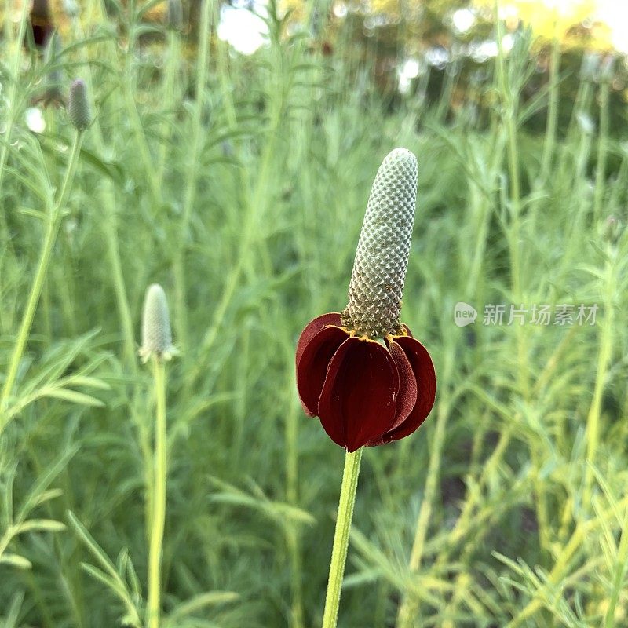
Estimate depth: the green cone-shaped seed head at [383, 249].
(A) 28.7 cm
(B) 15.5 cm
B
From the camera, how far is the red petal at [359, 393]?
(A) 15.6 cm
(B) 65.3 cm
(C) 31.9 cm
A
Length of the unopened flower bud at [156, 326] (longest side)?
1.9 cm
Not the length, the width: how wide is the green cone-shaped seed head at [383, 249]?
0.9 cm
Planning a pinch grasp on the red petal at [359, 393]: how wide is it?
1.3 cm
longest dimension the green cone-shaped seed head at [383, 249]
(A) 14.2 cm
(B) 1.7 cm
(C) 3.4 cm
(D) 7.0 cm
C
